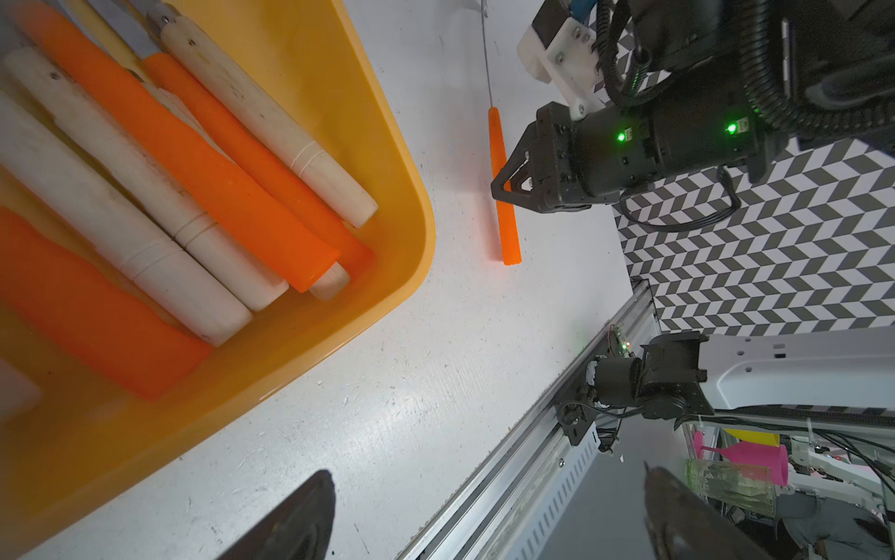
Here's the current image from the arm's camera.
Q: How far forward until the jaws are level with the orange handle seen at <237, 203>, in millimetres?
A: Around 94 millimetres
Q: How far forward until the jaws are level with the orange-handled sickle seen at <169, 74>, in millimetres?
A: Around 130 millimetres
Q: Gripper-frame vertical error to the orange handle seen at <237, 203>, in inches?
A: Up by 2.2 inches
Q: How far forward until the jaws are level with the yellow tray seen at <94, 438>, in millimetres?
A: Around 34 millimetres
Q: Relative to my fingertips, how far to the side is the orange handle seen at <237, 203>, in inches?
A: Left by 4.4 inches
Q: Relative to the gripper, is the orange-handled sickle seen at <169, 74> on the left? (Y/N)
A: Y
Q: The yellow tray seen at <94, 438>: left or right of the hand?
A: Left
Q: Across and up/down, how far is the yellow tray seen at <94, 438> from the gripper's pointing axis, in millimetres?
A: Left by 165 millimetres, down by 28 millimetres
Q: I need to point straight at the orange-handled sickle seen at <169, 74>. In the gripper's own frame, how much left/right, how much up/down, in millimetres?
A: Left by 153 millimetres, up by 109 millimetres
